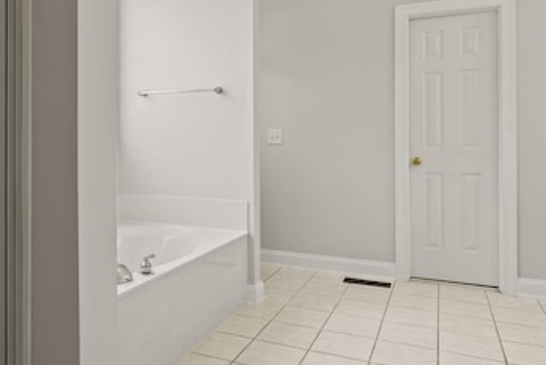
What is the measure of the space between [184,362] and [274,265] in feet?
5.97

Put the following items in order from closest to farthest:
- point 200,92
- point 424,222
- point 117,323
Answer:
point 117,323, point 200,92, point 424,222

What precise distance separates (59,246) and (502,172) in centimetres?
293

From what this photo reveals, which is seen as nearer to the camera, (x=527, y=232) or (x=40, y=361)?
(x=40, y=361)

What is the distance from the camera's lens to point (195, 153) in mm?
3194

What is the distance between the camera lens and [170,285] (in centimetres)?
219

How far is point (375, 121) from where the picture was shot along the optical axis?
366 centimetres

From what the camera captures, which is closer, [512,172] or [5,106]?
[5,106]

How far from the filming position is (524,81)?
3322mm

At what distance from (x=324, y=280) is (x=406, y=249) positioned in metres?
0.64

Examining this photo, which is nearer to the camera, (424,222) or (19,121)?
(19,121)

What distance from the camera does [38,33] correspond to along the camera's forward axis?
148cm

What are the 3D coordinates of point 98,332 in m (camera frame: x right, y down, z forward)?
(-0.60, 0.51, 1.61)

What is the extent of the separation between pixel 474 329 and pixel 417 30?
2026mm

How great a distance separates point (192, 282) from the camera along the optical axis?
7.85ft

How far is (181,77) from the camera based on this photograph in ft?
10.4

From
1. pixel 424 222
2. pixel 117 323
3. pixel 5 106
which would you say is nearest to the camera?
pixel 5 106

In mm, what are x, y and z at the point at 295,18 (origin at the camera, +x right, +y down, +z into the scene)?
(166, -1340, 3791)

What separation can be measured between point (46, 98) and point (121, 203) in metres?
2.02

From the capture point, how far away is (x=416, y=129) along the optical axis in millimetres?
3608

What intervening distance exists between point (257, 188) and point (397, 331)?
1132mm

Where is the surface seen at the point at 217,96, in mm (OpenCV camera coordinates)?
(-375, -575, 3090)

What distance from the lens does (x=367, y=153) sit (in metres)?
3.71
